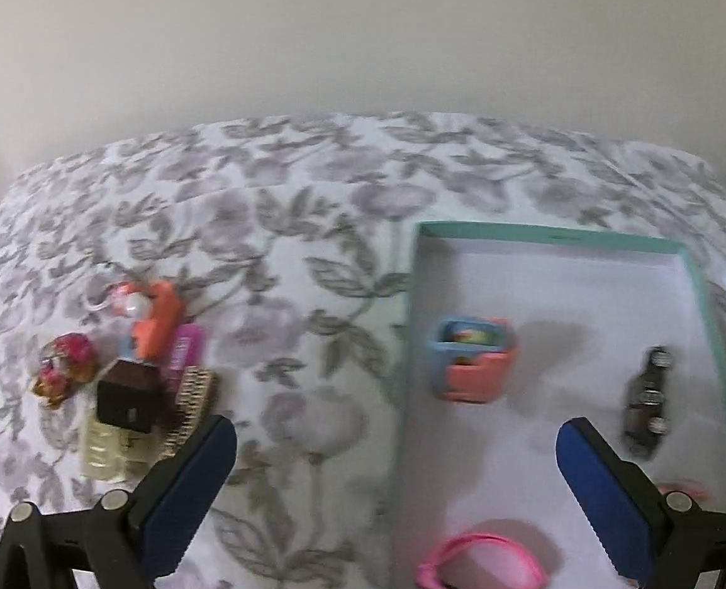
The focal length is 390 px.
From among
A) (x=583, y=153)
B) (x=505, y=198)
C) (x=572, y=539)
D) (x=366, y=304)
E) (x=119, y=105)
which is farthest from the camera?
(x=119, y=105)

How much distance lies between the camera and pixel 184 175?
16.30 inches

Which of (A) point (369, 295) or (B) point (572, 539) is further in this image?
(A) point (369, 295)

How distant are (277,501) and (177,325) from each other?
0.533ft

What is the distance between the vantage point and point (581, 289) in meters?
0.26

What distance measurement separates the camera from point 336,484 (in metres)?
0.21

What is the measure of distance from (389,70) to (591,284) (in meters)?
0.33

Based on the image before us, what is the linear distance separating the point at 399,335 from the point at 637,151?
1.222 ft

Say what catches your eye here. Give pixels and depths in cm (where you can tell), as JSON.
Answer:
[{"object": "band", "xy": [480, 578]}, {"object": "tray", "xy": [713, 341], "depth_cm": 19.4}, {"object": "toy car", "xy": [648, 402], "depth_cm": 17.5}, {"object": "small box", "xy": [471, 364], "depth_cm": 18.3}]

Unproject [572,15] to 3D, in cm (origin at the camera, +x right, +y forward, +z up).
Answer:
(21.8, 29.1, 30.7)

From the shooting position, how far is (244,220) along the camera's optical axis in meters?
0.35

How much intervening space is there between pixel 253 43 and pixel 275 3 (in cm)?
6.2

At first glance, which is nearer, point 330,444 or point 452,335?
point 452,335

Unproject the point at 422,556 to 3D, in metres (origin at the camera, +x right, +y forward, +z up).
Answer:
(0.030, 0.177, -0.145)

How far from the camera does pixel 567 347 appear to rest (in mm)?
235

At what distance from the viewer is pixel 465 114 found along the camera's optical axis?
1.334 feet

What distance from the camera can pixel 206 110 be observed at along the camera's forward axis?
484mm

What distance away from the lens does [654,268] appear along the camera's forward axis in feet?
0.85
